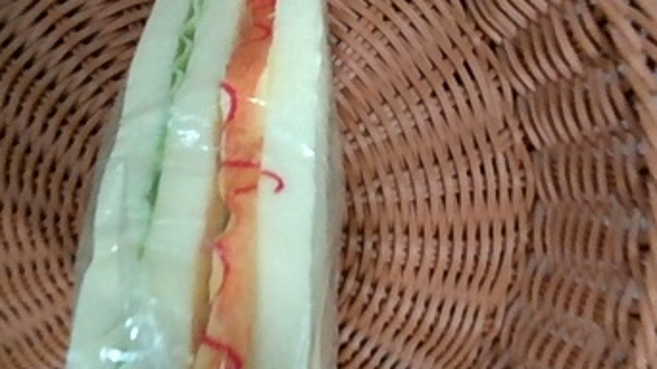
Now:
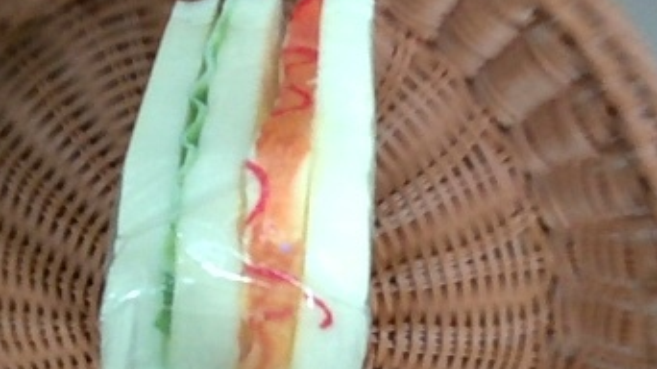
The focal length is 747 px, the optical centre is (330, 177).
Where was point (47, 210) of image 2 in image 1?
[37, 110]
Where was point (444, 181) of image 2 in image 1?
[433, 96]
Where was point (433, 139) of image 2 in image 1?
[424, 54]
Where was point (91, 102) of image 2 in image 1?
[85, 2]
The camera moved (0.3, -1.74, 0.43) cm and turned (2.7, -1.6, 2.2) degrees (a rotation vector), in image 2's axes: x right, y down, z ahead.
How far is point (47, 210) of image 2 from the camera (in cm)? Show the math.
In image 1: (37, 110)
Lens distortion: small
Corrected for the turn = (37, 110) rotated by (-2.7, 1.6, -2.2) degrees = (60, 157)
Shift in y = 157 - 210 = -53 px
Pixels from centre = 157 - 177 = -20 px
Depth = (focal length × move down - pixels from centre × move ahead) / shift = (747 × (-1.74) - (-20) × 0.43) / (-53) = (-1299.78 - (-8.6)) / (-53) = -1291.18 / (-53) = 24.4 cm
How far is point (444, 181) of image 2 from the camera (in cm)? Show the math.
In image 1: (433, 96)
Lens distortion: small
Corrected for the turn = (433, 96) rotated by (-2.7, 1.6, -2.2) degrees = (451, 127)
Shift in y = 127 - 181 = -54 px
Pixels from centre = 127 - 177 = -50 px
Depth = (focal length × move down - pixels from centre × move ahead) / shift = (747 × (-1.74) - (-50) × 0.43) / (-54) = (-1299.78 - (-21.5)) / (-54) = -1278.28 / (-54) = 23.7 cm
